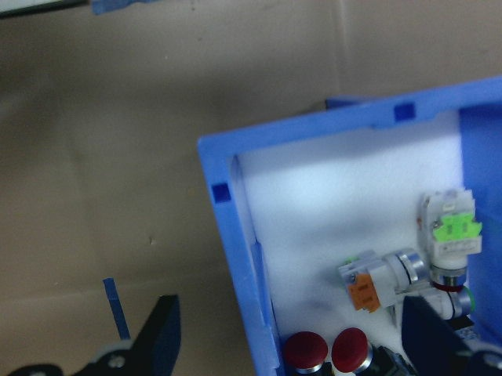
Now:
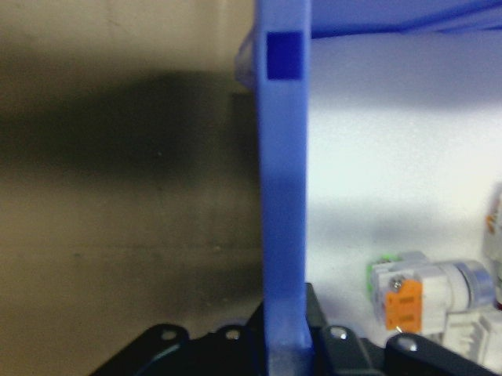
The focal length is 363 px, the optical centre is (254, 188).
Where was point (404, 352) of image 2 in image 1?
on the gripper
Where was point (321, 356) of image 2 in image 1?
on the gripper
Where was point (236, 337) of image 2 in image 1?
on the gripper
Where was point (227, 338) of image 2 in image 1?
on the gripper
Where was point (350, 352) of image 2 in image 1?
on the gripper
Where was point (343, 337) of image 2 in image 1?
on the gripper
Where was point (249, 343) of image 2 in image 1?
on the gripper
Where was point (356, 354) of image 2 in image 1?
on the gripper
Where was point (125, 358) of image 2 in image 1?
on the gripper
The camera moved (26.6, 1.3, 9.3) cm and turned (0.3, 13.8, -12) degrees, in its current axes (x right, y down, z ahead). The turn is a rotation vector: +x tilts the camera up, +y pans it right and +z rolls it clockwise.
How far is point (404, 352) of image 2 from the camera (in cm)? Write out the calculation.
Match in image 1: it moves with the camera, so can't triangulate
Depth ~ 10.1 cm
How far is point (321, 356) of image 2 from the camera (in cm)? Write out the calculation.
Match in image 1: it moves with the camera, so can't triangulate
Depth ~ 10.6 cm
